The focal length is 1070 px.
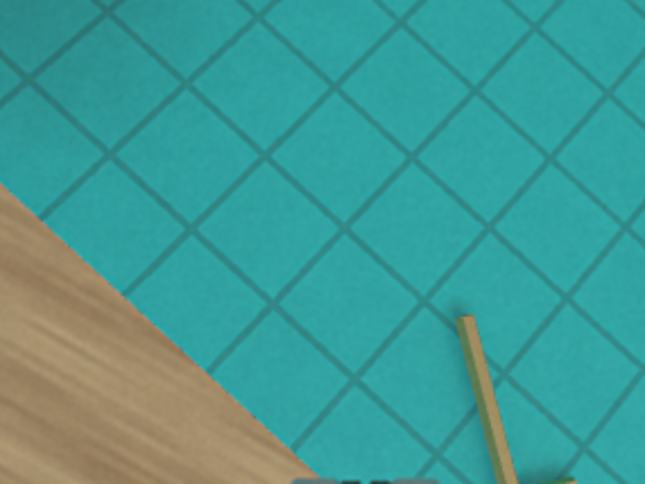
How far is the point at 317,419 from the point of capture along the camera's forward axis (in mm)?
209

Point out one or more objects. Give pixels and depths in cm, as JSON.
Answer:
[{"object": "hex key", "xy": [499, 435], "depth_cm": 21.0}]

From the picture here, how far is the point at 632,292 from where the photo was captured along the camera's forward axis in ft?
0.75

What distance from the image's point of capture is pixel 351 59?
0.760ft

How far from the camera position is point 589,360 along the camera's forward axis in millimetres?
223

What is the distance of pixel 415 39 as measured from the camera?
236mm

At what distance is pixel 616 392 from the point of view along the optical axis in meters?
0.22

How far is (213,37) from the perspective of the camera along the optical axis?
22.7 cm
